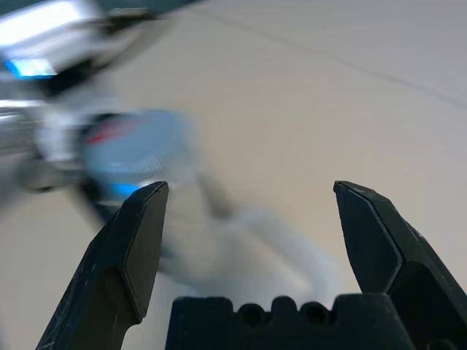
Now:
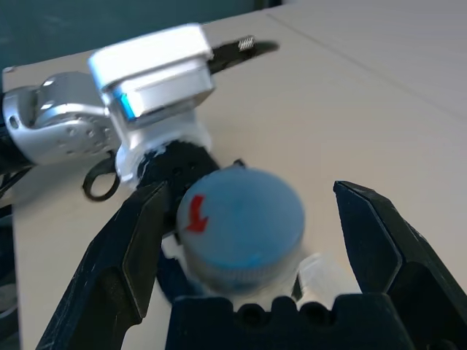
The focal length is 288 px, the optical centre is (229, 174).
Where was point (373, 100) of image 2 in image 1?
[297, 69]
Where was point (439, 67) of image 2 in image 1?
[351, 30]
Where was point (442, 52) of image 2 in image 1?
[352, 17]
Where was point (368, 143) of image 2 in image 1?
[297, 105]
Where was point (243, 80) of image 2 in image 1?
[177, 72]
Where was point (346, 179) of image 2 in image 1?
[281, 139]
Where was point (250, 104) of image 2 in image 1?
[187, 92]
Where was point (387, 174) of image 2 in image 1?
[316, 128]
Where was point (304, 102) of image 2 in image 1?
[236, 81]
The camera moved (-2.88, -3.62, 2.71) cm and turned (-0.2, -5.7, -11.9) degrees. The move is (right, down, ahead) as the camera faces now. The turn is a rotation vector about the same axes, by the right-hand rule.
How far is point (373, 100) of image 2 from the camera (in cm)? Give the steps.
Match in image 1: (297, 69)
Lens distortion: small
Without the rotation = (297, 69) rotated by (0.2, 5.7, 11.9) degrees = (349, 84)
Disparity in x = 349 − 373 = -24 px
Pixels from centre = 349 − 229 = 120 px
Depth = (focal length × move right − pixels from centre × move ahead) / disparity = (288 × (-2.88) − 120 × 2.71) / (-24) = (-829.44 − 325.2) / (-24) = -1154.64 / (-24) = 48.1 cm
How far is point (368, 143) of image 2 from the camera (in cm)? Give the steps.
Match in image 1: (297, 105)
Lens distortion: small
Without the rotation = (297, 105) rotated by (0.2, 5.7, 11.9) degrees = (341, 121)
Disparity in x = 341 − 368 = -27 px
Pixels from centre = 341 − 229 = 112 px
Depth = (focal length × move right − pixels from centre × move ahead) / disparity = (288 × (-2.88) − 112 × 2.71) / (-27) = (-829.44 − 303.52) / (-27) = -1132.96 / (-27) = 42.0 cm
